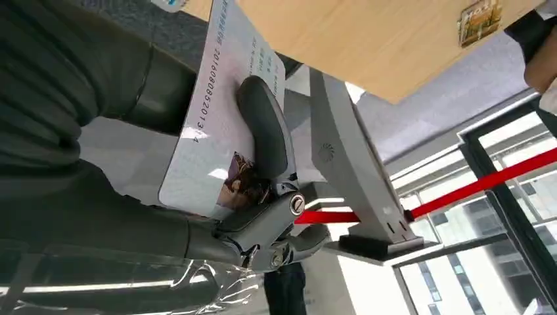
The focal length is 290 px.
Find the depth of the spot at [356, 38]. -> The camera is separated from the spot at [356, 38] by 39 cm.
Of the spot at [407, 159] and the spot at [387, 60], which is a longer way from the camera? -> Of the spot at [407, 159] and the spot at [387, 60], the camera is farther from the spot at [407, 159].
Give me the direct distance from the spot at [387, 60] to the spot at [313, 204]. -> A straight line from the spot at [387, 60] to the spot at [313, 204] would be 289 cm long.
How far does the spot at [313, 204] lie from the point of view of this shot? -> The image puts the spot at [313, 204] at a depth of 325 cm.
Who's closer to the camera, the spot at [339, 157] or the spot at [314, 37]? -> Looking at the spot at [339, 157] and the spot at [314, 37], what sits nearer the lens is the spot at [314, 37].
